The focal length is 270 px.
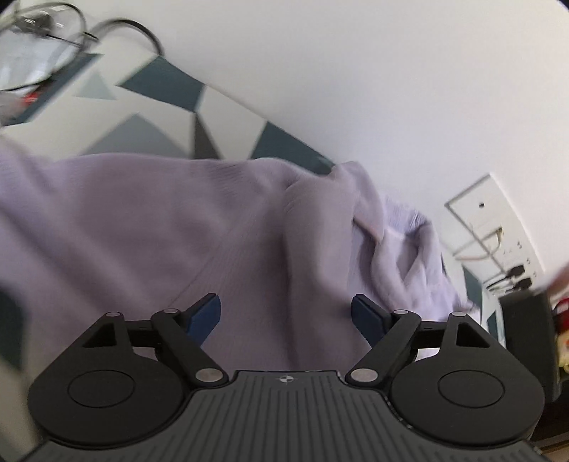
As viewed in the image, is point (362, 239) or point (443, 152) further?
point (443, 152)

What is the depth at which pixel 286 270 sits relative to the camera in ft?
0.661

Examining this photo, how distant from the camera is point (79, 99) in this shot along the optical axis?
18.9cm

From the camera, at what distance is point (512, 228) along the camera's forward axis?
358 millimetres

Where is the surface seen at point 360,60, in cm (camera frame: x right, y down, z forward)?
(8.4, -19.5, 24.0)

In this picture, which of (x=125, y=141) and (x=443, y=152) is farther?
(x=443, y=152)

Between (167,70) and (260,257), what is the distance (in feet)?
0.858

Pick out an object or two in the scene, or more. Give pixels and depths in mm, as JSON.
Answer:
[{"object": "lilac shirt", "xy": [178, 227], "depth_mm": 182}]

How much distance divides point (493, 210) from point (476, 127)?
16.8 centimetres

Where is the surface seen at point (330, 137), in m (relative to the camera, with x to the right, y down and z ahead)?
(0.059, -0.128, 0.326)

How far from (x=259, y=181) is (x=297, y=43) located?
172 mm

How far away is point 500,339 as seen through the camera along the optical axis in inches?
17.35

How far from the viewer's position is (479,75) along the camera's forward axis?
0.668ft

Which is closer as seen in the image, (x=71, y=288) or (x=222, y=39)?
(x=71, y=288)

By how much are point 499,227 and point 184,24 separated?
1.919ft

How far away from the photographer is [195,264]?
17.4 centimetres

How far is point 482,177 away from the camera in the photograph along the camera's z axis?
1.014ft

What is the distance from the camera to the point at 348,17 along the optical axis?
0.664 feet
